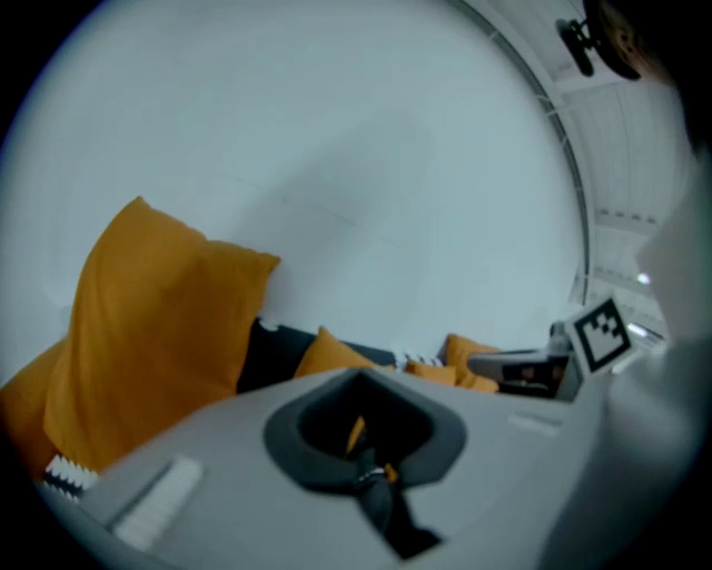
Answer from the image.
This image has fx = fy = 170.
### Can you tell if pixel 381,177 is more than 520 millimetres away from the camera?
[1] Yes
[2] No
[2]

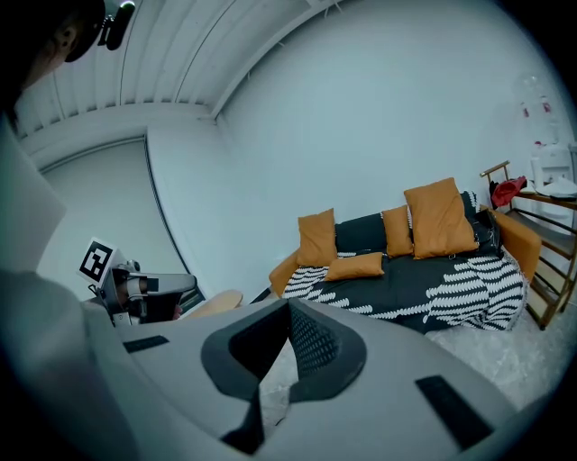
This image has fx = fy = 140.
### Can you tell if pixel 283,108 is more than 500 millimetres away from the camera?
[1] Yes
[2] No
[1]

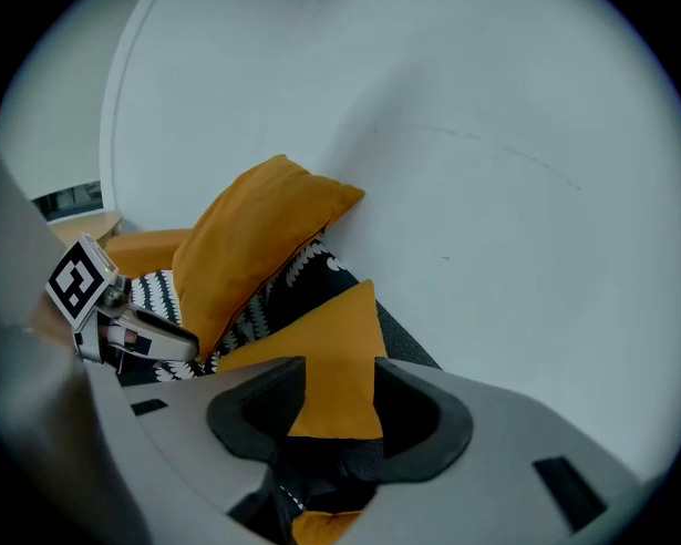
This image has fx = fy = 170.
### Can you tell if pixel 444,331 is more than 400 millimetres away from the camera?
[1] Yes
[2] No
[2]

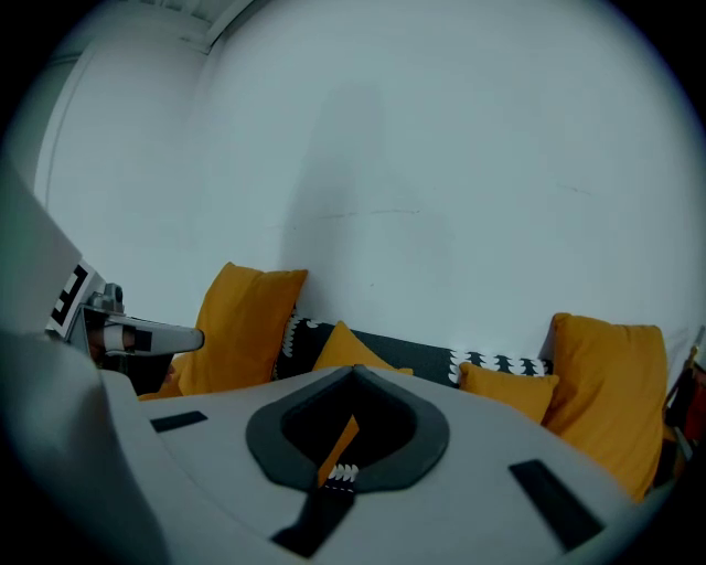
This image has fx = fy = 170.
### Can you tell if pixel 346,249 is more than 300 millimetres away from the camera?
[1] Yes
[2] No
[1]

